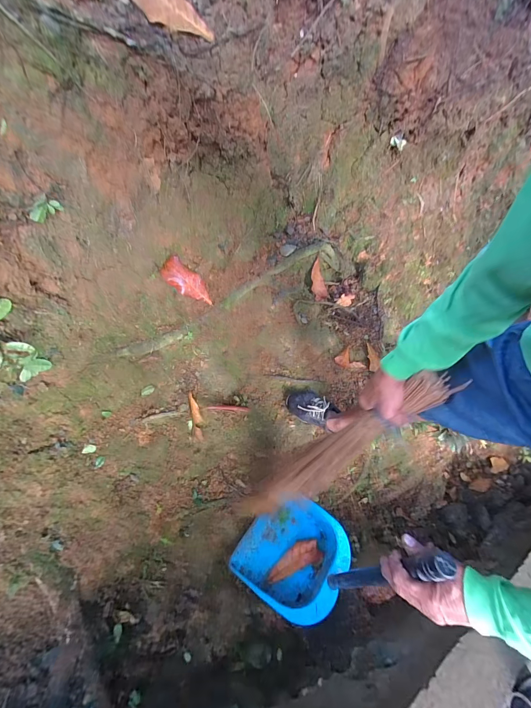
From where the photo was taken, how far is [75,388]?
2.539ft

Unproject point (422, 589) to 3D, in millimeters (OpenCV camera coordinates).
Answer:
(214, 320, 425)

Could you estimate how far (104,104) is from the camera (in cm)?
58.0

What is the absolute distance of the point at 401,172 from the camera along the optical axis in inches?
52.52

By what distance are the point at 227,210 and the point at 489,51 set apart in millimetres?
1119

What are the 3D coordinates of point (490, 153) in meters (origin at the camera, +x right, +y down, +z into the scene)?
(1.106, -0.995, 1.415)

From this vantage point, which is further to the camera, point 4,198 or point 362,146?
point 362,146

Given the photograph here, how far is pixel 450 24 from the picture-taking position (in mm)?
1027

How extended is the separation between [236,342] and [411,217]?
115.5 cm

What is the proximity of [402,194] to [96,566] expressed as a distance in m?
1.833

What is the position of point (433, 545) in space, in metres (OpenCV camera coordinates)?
(0.692, 0.785, 1.276)

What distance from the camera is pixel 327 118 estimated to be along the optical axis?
1.127 m

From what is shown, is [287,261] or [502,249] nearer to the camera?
[502,249]

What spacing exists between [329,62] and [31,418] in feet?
4.783

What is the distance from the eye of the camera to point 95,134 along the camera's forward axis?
56.8 centimetres

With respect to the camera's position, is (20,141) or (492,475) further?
(492,475)

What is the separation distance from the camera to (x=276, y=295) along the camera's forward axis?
120.7 centimetres

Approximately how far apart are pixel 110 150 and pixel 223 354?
0.668 metres

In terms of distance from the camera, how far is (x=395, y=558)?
475mm

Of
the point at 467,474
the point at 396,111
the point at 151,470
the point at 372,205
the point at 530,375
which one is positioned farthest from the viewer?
the point at 467,474

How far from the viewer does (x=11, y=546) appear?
26.24 inches

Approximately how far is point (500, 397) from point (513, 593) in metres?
0.267

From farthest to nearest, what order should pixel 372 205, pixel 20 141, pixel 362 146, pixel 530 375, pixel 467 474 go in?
pixel 467 474
pixel 372 205
pixel 362 146
pixel 20 141
pixel 530 375
